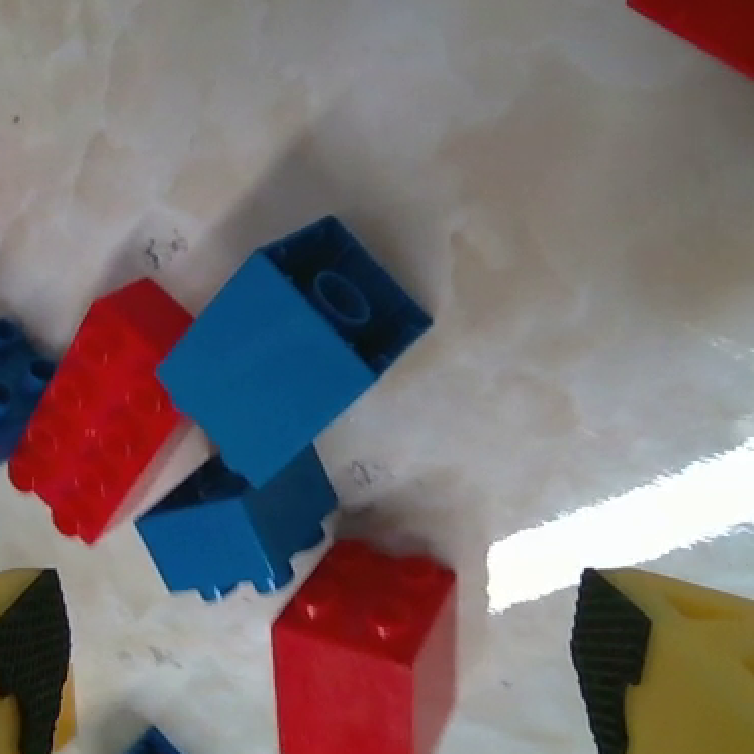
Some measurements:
Without touching the camera, which way should the long red brick near 100,405 be moved sideways so that it's centred horizontally in the frame?
=> Right.
So in this shot, is the blue block near 288,344 right or left of the long red brick near 100,405?
=> Right.
